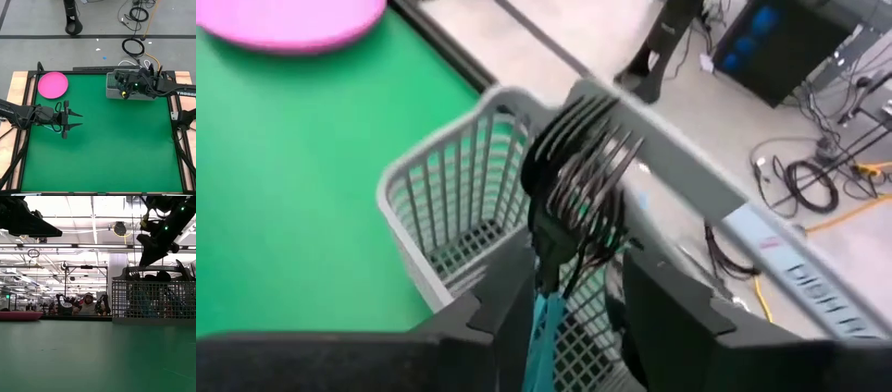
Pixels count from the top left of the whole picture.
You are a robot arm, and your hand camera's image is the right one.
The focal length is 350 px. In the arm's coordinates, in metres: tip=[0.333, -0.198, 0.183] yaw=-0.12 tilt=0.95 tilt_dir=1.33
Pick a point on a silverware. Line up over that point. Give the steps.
Silverware: pixel (576, 173)
Spot straight below the gripper: (517, 356)
Gap right in the image ≈ 0.003 m
Gap up in the image ≈ 0.040 m
Image right, in the arm's axes = (cos(yaw), sin(yaw)) = (cos(-0.12), sin(-0.12)) = (0.993, -0.120)
Image up, in the arm's axes = (-sin(yaw), cos(yaw)) = (0.120, 0.993)
Move = gap right × image right + gap up × image up = 0.003 × (0.993, -0.120) + 0.040 × (0.120, 0.993) = (0.008, 0.039) m
Goal = tip + move = (0.333, -0.198) + (0.008, 0.039) = (0.341, -0.159) m
Distance to move = √(0.008² + 0.039²) = 0.040 m
Already lined up (within 0.02 m)? 0.040 ≥ 0.02, so no
